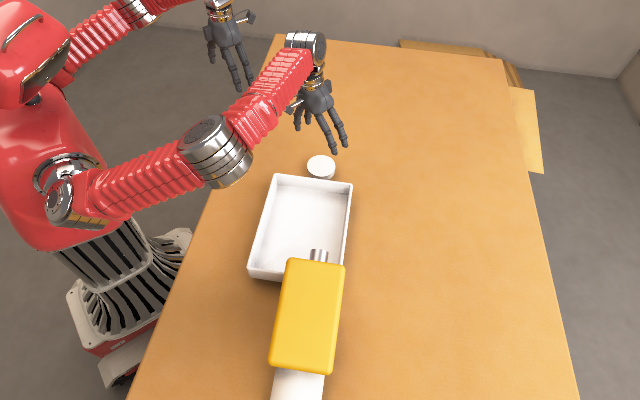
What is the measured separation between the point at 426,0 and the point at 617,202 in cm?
174.0

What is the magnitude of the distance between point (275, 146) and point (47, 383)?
1.330 m

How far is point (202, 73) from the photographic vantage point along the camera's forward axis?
266.9 cm

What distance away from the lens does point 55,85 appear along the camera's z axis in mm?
954

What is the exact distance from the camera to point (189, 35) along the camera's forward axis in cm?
294.6

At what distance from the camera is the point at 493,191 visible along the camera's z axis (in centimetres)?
116.6

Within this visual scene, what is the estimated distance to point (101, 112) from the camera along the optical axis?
94.47 inches

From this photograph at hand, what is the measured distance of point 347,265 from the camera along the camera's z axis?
100.2cm

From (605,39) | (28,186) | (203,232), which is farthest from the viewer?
(605,39)

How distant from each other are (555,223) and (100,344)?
2.215m

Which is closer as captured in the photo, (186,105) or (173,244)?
(173,244)

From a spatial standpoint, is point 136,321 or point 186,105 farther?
point 186,105

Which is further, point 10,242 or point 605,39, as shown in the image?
point 605,39

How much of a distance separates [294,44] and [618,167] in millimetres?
2398

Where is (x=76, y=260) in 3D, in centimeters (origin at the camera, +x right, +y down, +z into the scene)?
(-67.7, 16.8, 102.8)

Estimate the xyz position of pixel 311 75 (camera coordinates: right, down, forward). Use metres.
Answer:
(-0.020, -0.295, 0.876)

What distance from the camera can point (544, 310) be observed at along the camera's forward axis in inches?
37.22

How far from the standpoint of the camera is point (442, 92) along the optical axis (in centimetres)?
144.5

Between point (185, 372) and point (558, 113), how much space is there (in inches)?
108.50

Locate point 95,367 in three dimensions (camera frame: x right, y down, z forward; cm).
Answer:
(-92.1, 68.7, 151.8)

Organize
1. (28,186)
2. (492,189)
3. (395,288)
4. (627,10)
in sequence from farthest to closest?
(627,10) → (492,189) → (395,288) → (28,186)

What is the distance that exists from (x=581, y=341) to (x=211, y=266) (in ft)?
5.419

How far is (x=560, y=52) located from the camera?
268.7 cm
